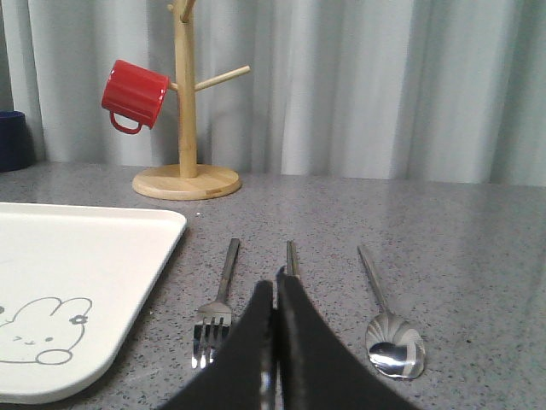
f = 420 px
If the robot exchanged the positions of the spoon located at (395, 346) and the fork located at (215, 315), would the fork located at (215, 315) appear on the right or left of the spoon located at (395, 346)?
Answer:
right
If a curtain were drawn across the photo starting from the left edge, would the white plate located at (82, 266) be hidden before the centre is?
Answer:
yes
Would moving the fork located at (215, 315) a bit to the right, as the camera sees it, bring it sideways closer to the spoon located at (395, 346)?
Answer:
yes
If I pad the canvas so the white plate located at (82, 266) ends up centred, which side needs no padding, right or left?
Answer:
right
